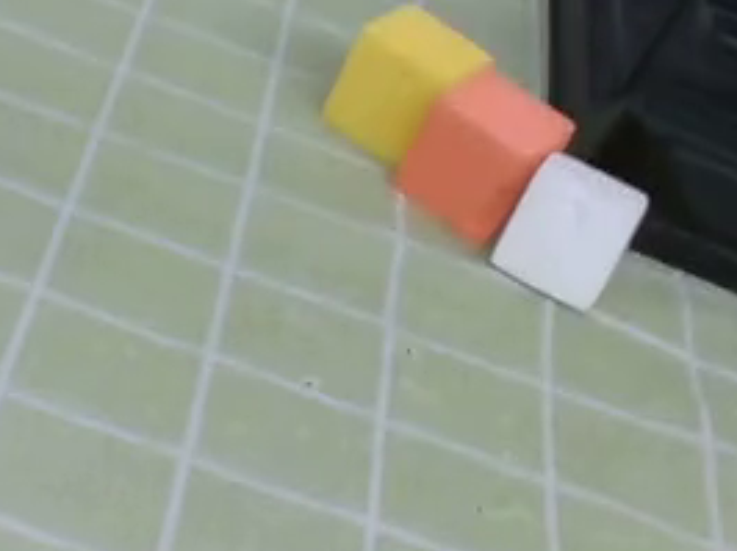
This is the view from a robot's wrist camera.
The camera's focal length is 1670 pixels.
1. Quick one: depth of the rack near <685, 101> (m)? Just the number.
0.600
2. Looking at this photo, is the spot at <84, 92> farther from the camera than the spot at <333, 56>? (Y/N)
N
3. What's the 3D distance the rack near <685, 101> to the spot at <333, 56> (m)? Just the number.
0.123
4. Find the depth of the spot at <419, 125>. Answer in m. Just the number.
0.533
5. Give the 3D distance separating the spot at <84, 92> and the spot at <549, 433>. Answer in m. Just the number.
0.174
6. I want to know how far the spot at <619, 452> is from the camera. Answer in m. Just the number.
0.474
